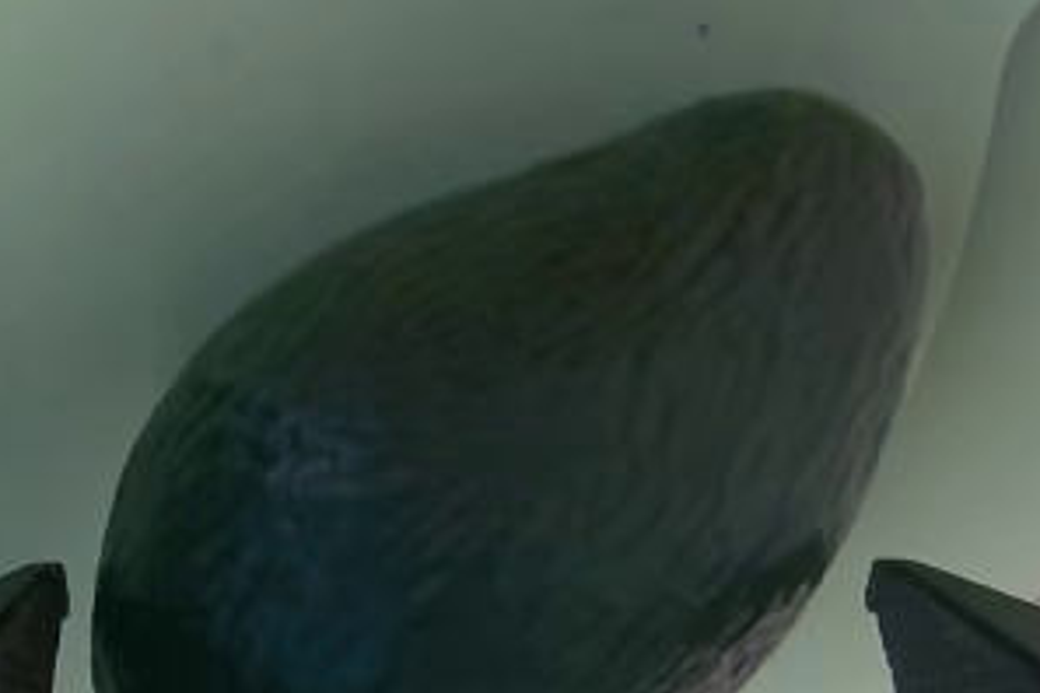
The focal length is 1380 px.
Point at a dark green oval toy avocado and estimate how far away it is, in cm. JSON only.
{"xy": [481, 509], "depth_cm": 10.4}
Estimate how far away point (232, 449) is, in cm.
11.0
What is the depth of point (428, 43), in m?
0.141
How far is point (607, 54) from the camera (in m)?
0.141
